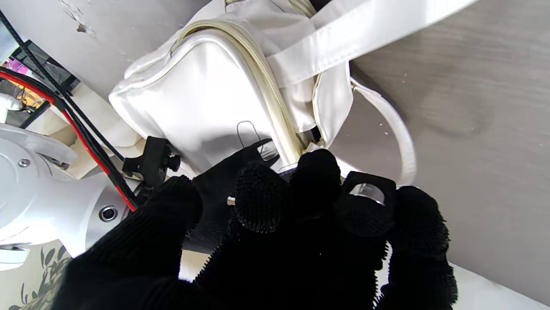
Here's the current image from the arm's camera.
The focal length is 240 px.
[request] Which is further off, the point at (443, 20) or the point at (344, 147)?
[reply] point at (344, 147)
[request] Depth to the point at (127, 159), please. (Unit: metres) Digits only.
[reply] 0.233
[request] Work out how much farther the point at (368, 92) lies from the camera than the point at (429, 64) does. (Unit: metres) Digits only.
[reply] 0.042
